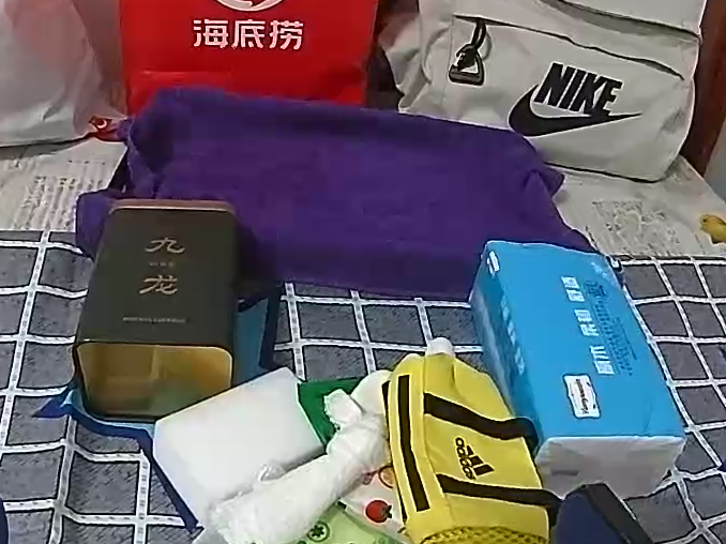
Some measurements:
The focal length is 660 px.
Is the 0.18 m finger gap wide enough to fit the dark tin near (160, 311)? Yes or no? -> Yes
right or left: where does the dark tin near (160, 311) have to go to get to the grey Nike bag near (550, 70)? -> right
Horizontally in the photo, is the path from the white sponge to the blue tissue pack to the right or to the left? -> right
